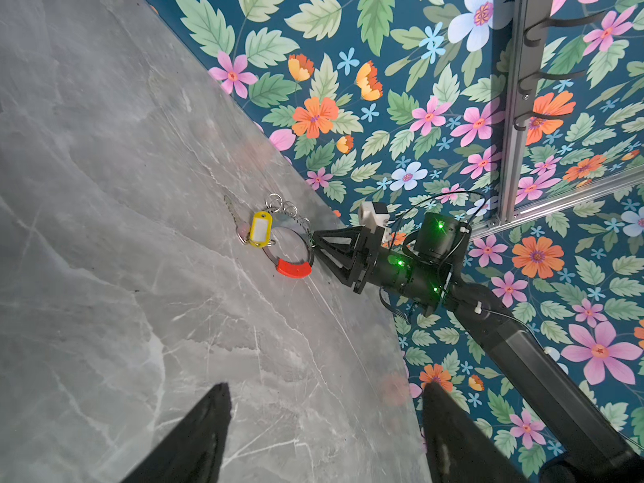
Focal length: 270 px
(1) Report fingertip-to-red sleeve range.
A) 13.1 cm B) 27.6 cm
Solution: B) 27.6 cm
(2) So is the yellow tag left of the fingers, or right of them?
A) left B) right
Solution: A) left
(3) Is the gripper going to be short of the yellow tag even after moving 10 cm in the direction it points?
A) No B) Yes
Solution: B) Yes
